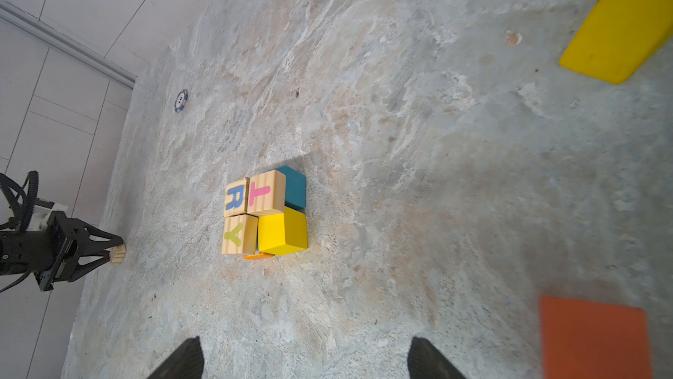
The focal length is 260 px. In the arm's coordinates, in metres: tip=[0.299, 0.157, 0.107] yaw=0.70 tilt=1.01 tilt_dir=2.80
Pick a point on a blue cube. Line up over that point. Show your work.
Blue cube: at (294, 187)
Spot straight below the gripper: (393, 333)
Offset right in the image ≈ -0.065 m
Offset up in the image ≈ 0.106 m
Image right, in the arm's axes = (cos(yaw), sin(yaw)) = (cos(0.70), sin(0.70)) = (0.765, 0.644)
Image up, in the arm's axes = (-sin(yaw), cos(yaw)) = (-0.644, 0.765)
Move = offset right × image right + offset up × image up = -0.065 × (0.765, 0.644) + 0.106 × (-0.644, 0.765) = (-0.118, 0.039) m
Target = tip + move = (0.299, 0.157) + (-0.118, 0.039) = (0.181, 0.196) m
Length of the move = √((-0.118)² + 0.039²) = 0.124 m
Lined up to begin with (within 0.02 m)? 0.124 ≥ 0.02, so no
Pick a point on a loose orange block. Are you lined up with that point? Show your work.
Loose orange block: at (594, 359)
Spot straight below the gripper: (393, 333)
Offset right in the image ≈ 0.086 m
Offset up in the image ≈ -0.005 m
Image right, in the arm's axes = (cos(yaw), sin(yaw)) = (cos(0.70), sin(0.70)) = (0.765, 0.644)
Image up, in the arm's axes = (-sin(yaw), cos(yaw)) = (-0.644, 0.765)
Move = offset right × image right + offset up × image up = 0.086 × (0.765, 0.644) + (-0.005) × (-0.644, 0.765) = (0.069, 0.052) m
Target = tip + move = (0.299, 0.157) + (0.069, 0.052) = (0.368, 0.209) m
Length of the move = √(0.069² + 0.052²) = 0.086 m
Lined up (within 0.02 m)? 0.086 ≥ 0.02, so no
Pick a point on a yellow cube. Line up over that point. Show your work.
Yellow cube: at (281, 230)
Spot straight below the gripper: (393, 333)
Offset right in the image ≈ -0.068 m
Offset up in the image ≈ 0.068 m
Image right, in the arm's axes = (cos(yaw), sin(yaw)) = (cos(0.70), sin(0.70)) = (0.765, 0.644)
Image up, in the arm's axes = (-sin(yaw), cos(yaw)) = (-0.644, 0.765)
Move = offset right × image right + offset up × image up = -0.068 × (0.765, 0.644) + 0.068 × (-0.644, 0.765) = (-0.096, 0.008) m
Target = tip + move = (0.299, 0.157) + (-0.096, 0.008) = (0.203, 0.165) m
Length of the move = √((-0.096)² + 0.008²) = 0.096 m
Lined up to begin with (within 0.02 m)? 0.096 ≥ 0.02, so no
